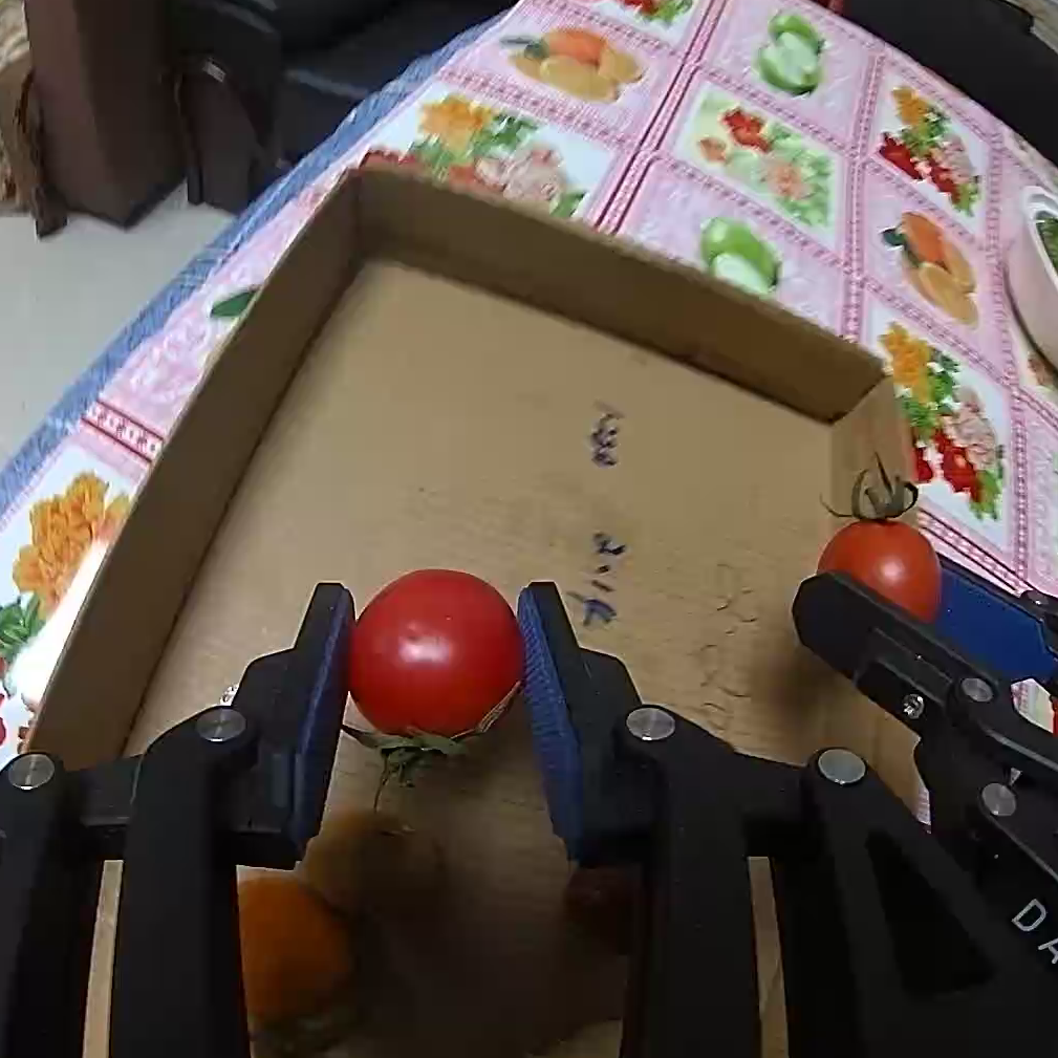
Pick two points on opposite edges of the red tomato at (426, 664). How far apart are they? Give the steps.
Physical size ≈ 3.1 cm
Opposite edges: (365, 603), (489, 727)
Size in pixels = sqrt((489 - 365)^2 + (727 - 603)^2) = 175 px
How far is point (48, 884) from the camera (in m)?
0.050
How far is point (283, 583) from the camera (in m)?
0.162
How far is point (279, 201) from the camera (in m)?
0.247
